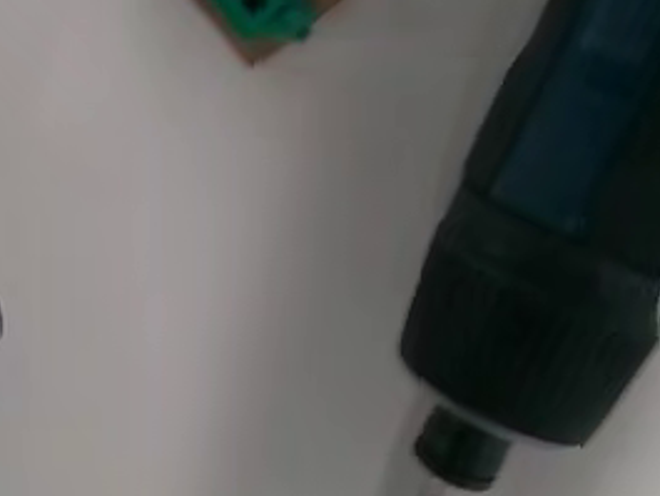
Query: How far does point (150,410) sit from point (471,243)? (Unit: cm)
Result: Approx. 9cm
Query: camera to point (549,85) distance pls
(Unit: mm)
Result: Approx. 149mm
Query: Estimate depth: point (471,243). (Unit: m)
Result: Approx. 0.16m
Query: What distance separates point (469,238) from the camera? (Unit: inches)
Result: Approx. 6in
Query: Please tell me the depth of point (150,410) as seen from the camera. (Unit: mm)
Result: Approx. 209mm
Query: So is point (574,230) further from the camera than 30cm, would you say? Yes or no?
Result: No
